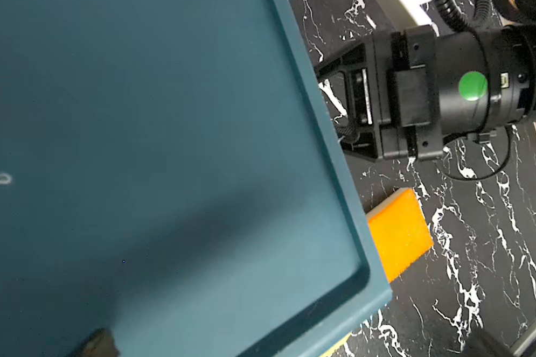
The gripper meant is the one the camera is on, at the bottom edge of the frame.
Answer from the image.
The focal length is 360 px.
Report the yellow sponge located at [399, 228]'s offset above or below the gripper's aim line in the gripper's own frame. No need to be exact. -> 18 centimeters down.
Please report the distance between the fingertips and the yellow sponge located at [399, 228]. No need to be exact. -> 34 centimeters.
